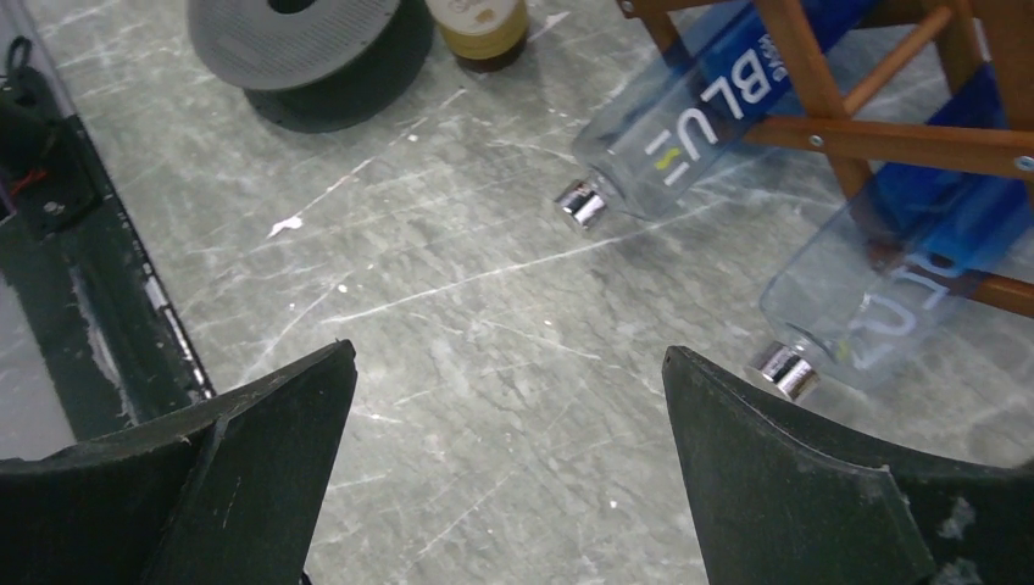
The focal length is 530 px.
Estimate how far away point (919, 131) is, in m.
0.26
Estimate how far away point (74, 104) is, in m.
0.54
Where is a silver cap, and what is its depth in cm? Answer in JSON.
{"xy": [780, 372], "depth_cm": 28.5}
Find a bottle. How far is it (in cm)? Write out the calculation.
Position in the image: (483, 24)
Opposite edges: (443, 36), (526, 36)
Size in pixels = 526 - 443 = 83 px
Actual size ≈ 6.8 cm
Distance = focal length × actual size / size in pixels = 530 × 6.8 / 83 = 43.4 cm
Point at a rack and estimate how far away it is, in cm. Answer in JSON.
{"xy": [852, 140], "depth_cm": 29.1}
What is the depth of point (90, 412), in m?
0.44
